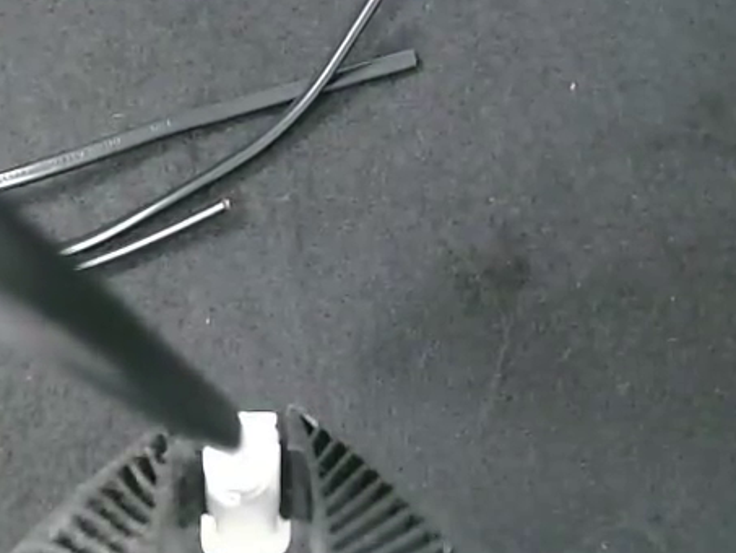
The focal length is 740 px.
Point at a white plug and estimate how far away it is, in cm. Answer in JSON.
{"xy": [242, 495], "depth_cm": 11.8}
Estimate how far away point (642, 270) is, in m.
0.17
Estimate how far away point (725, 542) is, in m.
0.16
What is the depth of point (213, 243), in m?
0.19
